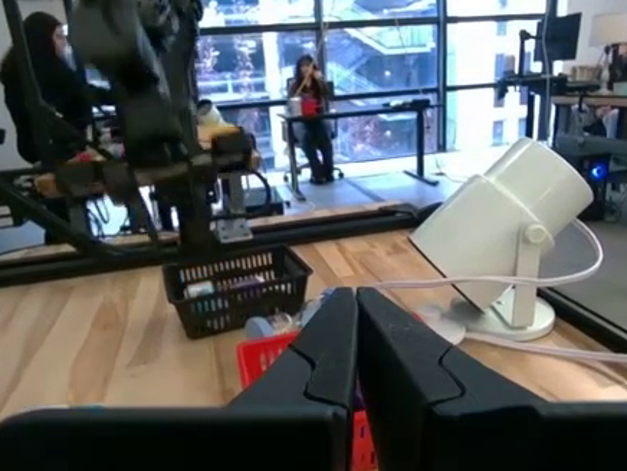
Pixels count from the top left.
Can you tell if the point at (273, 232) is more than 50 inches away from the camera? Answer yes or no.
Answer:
no
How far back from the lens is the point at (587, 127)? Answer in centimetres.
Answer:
I'd say 351.1 centimetres.
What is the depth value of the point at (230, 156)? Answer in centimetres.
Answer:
47.3 centimetres or so.
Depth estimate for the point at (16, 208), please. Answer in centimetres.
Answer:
The depth is 64.8 centimetres.
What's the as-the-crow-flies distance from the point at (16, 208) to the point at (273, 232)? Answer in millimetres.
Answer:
I get 372 millimetres.
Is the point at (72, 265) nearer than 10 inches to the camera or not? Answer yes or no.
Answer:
no
